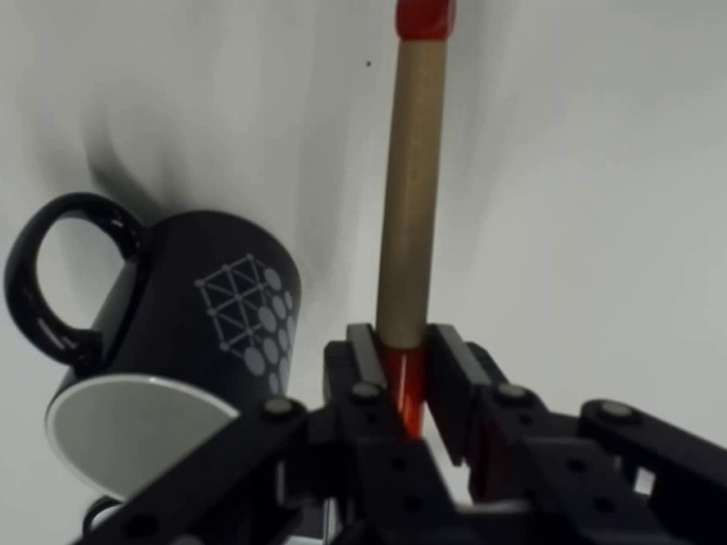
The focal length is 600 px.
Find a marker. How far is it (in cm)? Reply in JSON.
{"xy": [411, 196], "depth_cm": 14.7}
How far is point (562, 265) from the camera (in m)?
0.256
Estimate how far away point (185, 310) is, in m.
0.216
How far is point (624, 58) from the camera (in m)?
0.201
